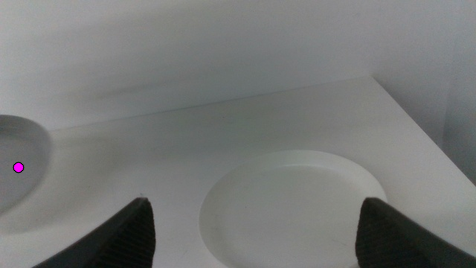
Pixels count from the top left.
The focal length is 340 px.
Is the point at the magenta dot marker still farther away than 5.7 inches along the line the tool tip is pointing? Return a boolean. true
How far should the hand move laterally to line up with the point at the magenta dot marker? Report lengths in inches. About 11.5 inches left, I think.
